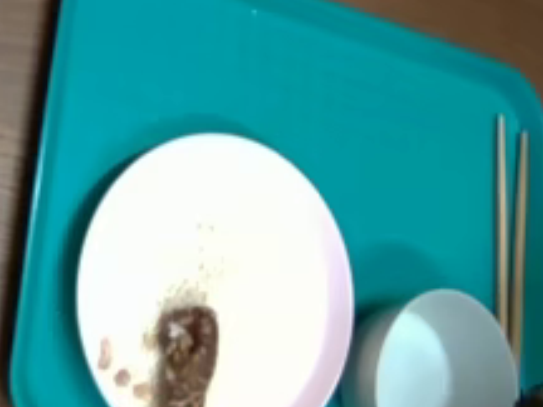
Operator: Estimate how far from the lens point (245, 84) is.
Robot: 52.9 centimeters.
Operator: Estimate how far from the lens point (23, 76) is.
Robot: 43.8 centimeters.
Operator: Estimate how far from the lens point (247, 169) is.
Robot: 50.0 centimeters.
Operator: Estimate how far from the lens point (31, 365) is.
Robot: 41.9 centimeters.
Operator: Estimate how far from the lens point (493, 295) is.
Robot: 64.0 centimeters.
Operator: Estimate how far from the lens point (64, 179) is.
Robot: 44.5 centimeters.
